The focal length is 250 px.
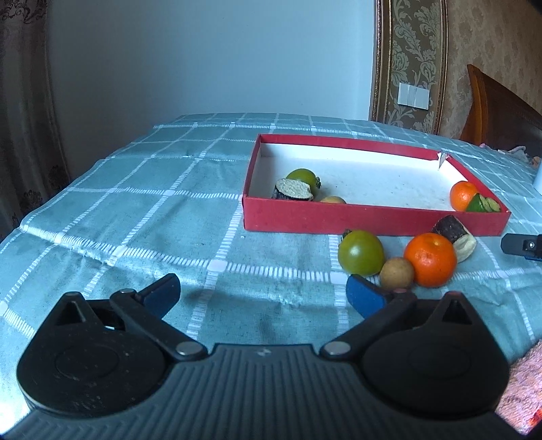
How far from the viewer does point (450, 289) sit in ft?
0.503

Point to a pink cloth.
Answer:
(522, 382)

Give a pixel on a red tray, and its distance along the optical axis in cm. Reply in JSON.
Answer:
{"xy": [372, 222], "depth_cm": 19.9}

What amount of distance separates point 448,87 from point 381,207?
1.171m

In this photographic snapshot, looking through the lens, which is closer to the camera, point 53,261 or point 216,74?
point 53,261

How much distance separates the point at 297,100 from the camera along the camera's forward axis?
83.8cm

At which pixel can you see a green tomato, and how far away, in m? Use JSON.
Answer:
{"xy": [303, 178], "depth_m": 0.236}

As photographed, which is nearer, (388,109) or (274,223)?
(274,223)

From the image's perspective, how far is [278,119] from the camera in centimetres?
60.2

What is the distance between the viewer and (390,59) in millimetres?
713

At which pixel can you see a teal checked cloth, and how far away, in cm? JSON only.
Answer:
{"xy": [152, 216], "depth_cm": 23.4}

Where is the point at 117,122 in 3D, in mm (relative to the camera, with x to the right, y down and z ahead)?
(-538, -340, 771)

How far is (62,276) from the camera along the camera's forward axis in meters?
0.158

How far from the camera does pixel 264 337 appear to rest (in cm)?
13.3

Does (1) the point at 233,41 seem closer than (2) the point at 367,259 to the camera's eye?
No

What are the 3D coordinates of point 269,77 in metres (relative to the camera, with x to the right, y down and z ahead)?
(0.021, -0.473, 0.784)

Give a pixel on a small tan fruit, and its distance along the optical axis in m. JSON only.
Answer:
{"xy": [334, 200], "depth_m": 0.207}

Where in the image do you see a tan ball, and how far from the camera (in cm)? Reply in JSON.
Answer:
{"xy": [396, 272], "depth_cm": 14.8}

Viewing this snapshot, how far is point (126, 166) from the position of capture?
0.352m

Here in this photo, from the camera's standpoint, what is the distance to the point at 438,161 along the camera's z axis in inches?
13.64

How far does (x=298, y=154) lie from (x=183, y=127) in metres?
0.316

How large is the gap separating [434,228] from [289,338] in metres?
0.164

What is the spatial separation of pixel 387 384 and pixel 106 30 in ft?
3.440
